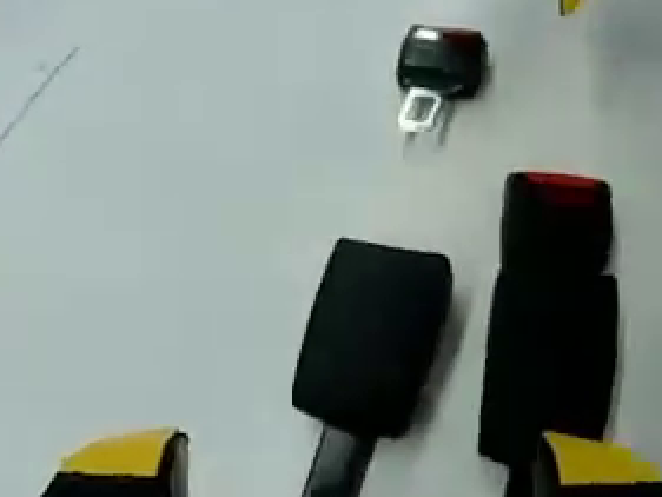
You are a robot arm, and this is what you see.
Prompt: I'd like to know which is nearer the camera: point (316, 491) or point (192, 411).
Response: Point (316, 491).

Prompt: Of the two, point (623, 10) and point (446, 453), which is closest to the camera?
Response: Point (446, 453).

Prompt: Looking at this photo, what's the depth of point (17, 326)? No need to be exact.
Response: 27 centimetres.

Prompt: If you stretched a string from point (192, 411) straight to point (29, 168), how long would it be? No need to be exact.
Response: 26 centimetres.

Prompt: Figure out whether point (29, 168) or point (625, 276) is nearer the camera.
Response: Point (625, 276).

